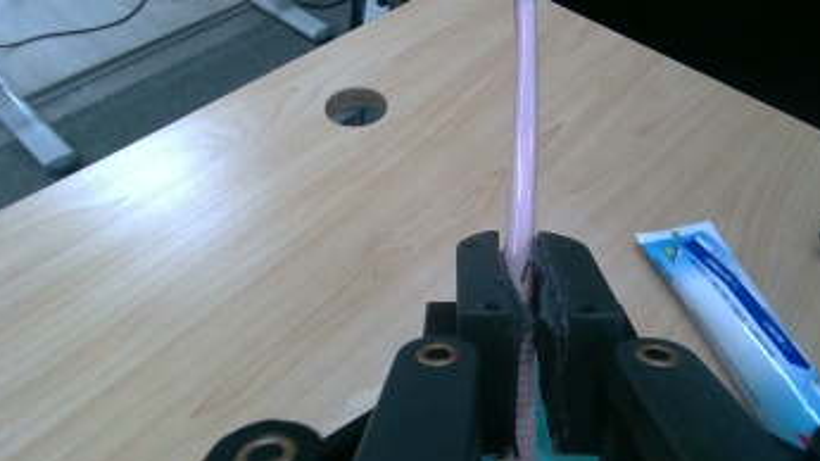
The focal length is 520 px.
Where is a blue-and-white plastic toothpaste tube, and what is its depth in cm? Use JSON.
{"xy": [795, 400], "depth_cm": 26.0}
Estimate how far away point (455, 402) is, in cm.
6.6
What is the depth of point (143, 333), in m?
0.288
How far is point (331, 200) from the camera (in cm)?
35.2
